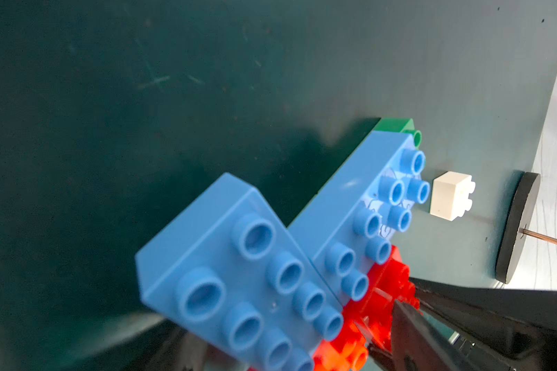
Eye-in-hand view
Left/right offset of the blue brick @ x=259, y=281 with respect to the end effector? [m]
0.012 m left

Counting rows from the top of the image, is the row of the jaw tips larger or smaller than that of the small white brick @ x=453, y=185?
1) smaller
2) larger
2

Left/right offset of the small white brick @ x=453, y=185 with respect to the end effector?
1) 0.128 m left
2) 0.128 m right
2

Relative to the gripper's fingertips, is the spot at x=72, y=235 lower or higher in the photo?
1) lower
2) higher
2

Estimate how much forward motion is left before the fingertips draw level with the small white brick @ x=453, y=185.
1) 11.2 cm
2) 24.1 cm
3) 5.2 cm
1

